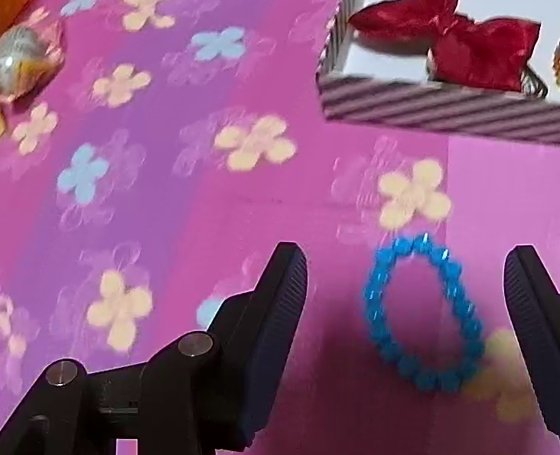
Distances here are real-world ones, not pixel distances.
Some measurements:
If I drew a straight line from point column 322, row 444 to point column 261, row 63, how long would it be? 21.9 cm.
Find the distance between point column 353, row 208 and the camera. 22.7 cm.
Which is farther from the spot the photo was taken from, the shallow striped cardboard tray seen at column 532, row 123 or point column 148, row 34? Point column 148, row 34.
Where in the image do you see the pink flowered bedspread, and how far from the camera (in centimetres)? column 226, row 73, 28.5 cm
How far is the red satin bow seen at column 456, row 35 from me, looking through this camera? 21.6 cm.
